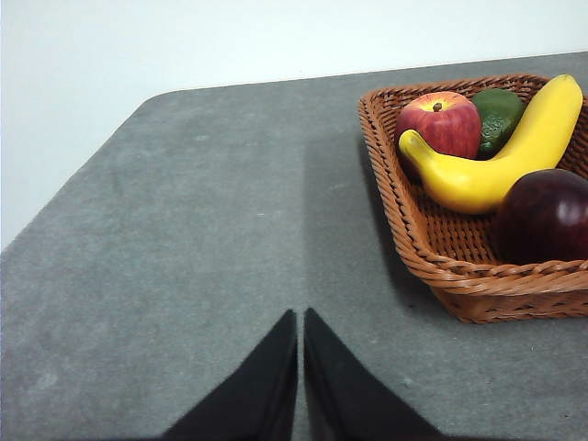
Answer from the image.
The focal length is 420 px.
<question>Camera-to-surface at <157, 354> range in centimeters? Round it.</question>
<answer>About 26 cm from the camera.</answer>
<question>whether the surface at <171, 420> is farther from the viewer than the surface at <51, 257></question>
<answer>no</answer>
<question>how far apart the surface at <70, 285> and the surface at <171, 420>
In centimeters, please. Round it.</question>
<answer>Estimated: 16 cm.</answer>
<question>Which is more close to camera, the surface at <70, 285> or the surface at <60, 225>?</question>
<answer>Should be the surface at <70, 285>.</answer>
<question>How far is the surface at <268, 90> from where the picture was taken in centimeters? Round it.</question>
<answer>Roughly 67 cm from the viewpoint.</answer>
